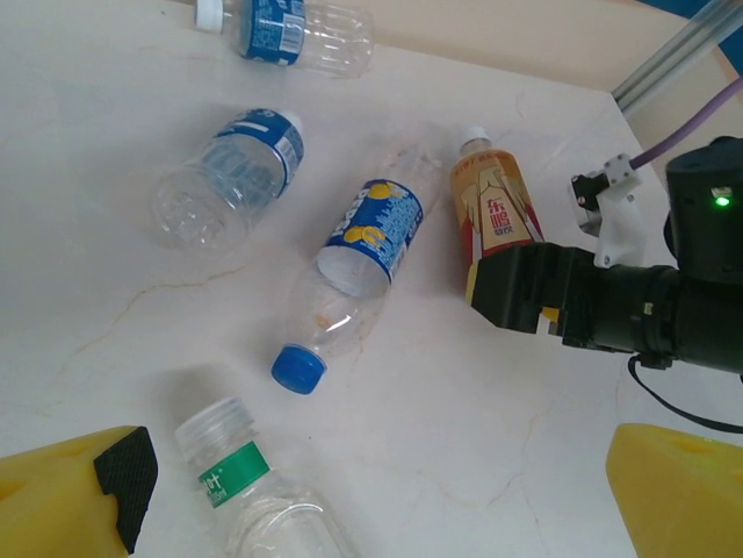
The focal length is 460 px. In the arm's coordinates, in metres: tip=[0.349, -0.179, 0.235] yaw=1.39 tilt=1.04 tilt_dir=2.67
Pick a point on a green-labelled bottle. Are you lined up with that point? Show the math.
Green-labelled bottle: at (238, 483)
Where the gripper would land, going straight down: (232, 505)
Gap right in the picture ≈ 0.001 m
Gap up in the picture ≈ 0.010 m
Picture right, in the arm's axes = (cos(yaw), sin(yaw)) = (cos(1.39), sin(1.39)) = (0.180, 0.984)
Picture up, in the arm's axes = (-sin(yaw), cos(yaw)) = (-0.984, 0.180)
Move = gap right × picture right + gap up × picture up = 0.001 × (0.180, 0.984) + 0.010 × (-0.984, 0.180) = (-0.010, 0.003) m
New position = tip + move = (0.349, -0.179) + (-0.010, 0.003) = (0.339, -0.176) m
Length of the move = √((-0.010)² + 0.003²) = 0.010 m
Lined up (within 0.02 m)? 0.010 < 0.02, so yes
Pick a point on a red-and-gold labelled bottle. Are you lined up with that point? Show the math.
Red-and-gold labelled bottle: at (495, 204)
Where the gripper would land, going straight down: (232, 505)
Gap right in the picture ≈ 0.180 m
Gap up in the picture ≈ 0.230 m
Picture right, in the arm's axes = (cos(yaw), sin(yaw)) = (cos(1.39), sin(1.39)) = (0.180, 0.984)
Picture up, in the arm's axes = (-sin(yaw), cos(yaw)) = (-0.984, 0.180)
Move = gap right × picture right + gap up × picture up = 0.180 × (0.180, 0.984) + 0.230 × (-0.984, 0.180) = (-0.194, 0.219) m
New position = tip + move = (0.349, -0.179) + (-0.194, 0.219) = (0.155, 0.040) m
Length of the move = √((-0.194)² + 0.219²) = 0.293 m
Lined up (within 0.02 m)? 0.293 ≥ 0.02, so no
